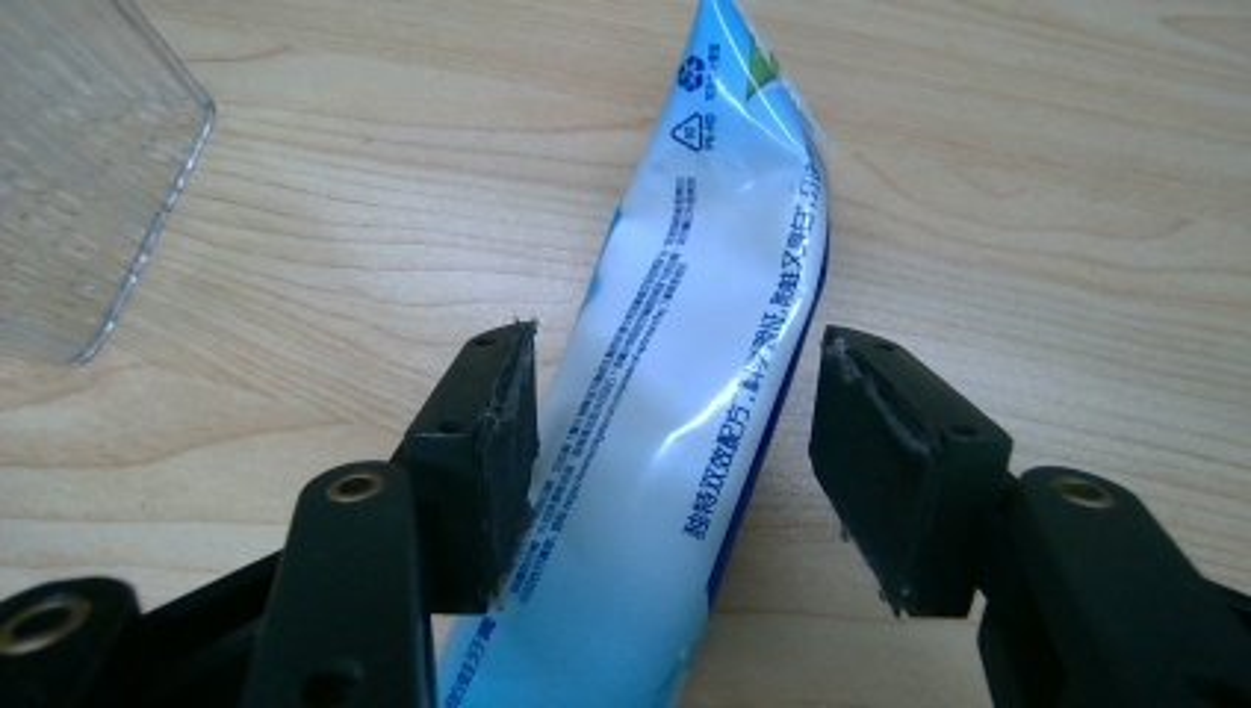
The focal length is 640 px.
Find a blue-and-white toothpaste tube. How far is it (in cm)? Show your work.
Pixel: (659, 417)
Edge pixels: (567, 345), (770, 425)
Apparent size = sqrt((770 - 567)**2 + (425 - 345)**2) = 218 px
Real size ~ 3.8 cm
Depth = focal length * real size / apparent size = 640 * 3.8 / 218 = 11.2 cm
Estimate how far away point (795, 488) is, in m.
0.132
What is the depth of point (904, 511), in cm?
7.6
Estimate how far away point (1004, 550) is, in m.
0.068
